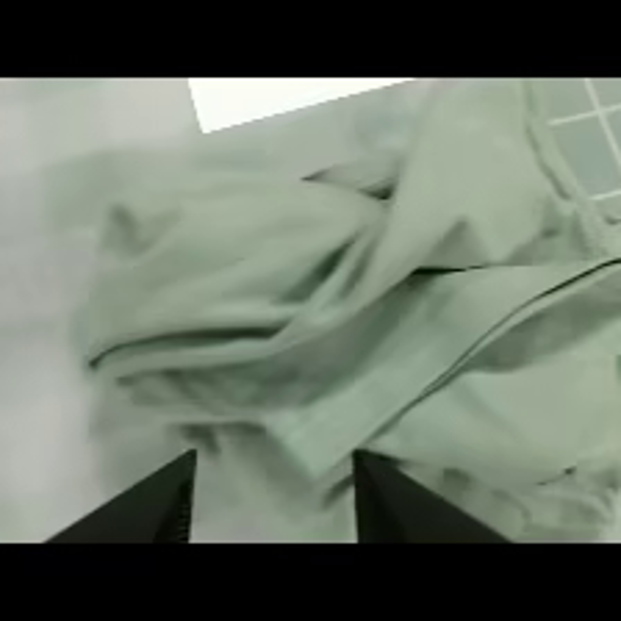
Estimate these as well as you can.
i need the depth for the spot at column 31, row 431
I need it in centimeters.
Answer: 30.9 cm
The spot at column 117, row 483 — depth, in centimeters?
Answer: 30.6 cm
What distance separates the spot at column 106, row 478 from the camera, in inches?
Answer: 12.1 in
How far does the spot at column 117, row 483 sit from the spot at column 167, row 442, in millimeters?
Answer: 31 mm
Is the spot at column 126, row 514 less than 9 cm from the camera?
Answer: No
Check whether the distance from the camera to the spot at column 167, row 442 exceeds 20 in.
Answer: No
